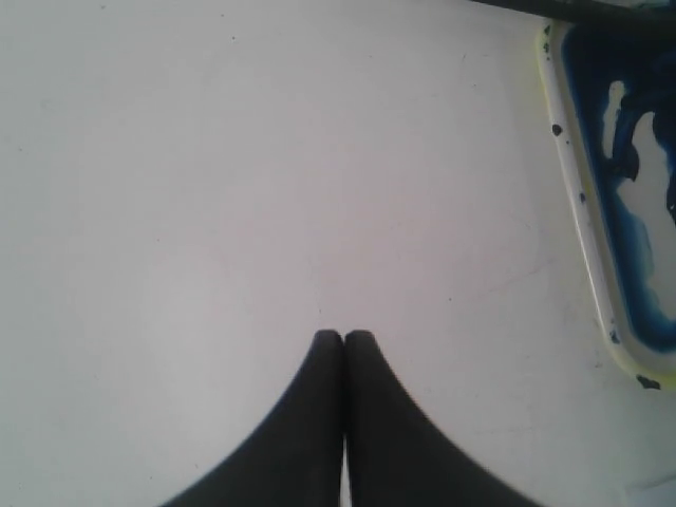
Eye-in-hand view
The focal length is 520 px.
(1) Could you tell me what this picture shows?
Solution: A mostly bare, pale surface seen from above, with dark gripper fingers at the bottom, part of a blue and white tray with a chipped rim on the right, and a dark bar-like shape along the top right.
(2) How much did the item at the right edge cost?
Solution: Can't tell from the photo.
(3) If the gripper moves 0.06 metres in the direction it points, is it still short of the tray at (592, 265), or not?
Solution: yes
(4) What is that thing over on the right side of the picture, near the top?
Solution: It looks like a shallow enamel-style tray with a chipped pale rim and a blue and white inside, partly cut off by the edge.
(5) Compared with the jaws, is the tray at (592, 265) on the left or the right?
Solution: right
